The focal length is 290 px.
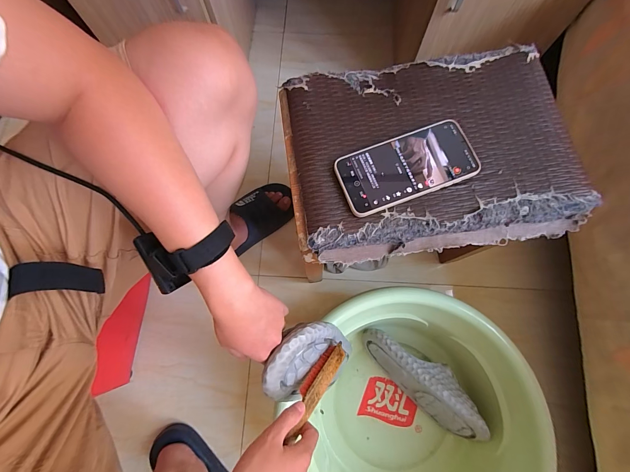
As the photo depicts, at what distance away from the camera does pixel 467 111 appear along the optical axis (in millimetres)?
381

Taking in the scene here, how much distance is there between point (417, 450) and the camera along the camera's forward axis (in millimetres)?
641

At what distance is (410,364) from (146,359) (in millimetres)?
607

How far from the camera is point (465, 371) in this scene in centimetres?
62.1

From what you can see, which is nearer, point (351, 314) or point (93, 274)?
point (93, 274)

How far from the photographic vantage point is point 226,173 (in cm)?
40.1

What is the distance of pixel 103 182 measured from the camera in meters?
0.257

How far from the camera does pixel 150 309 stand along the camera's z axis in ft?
2.357

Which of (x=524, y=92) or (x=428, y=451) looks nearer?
(x=524, y=92)

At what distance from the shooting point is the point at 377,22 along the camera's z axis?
1038 mm

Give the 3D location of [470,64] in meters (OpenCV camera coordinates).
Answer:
(0.216, -0.239, 0.405)

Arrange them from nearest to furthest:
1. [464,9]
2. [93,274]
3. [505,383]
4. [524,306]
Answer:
[93,274], [505,383], [464,9], [524,306]

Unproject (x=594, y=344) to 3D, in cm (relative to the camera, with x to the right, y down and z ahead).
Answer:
(53.7, 20.8, 55.7)

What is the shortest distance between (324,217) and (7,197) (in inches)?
13.47

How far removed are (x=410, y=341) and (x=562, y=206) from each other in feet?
1.486

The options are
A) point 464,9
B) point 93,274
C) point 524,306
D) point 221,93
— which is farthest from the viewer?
point 524,306

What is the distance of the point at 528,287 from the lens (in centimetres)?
74.4

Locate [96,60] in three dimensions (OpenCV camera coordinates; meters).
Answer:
(-0.171, -0.137, 0.227)

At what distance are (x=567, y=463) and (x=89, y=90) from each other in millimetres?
1045

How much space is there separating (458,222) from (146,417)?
0.770 m

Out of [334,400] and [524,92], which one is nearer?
[524,92]

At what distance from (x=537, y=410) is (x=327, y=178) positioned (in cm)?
52.5

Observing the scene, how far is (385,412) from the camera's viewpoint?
659mm
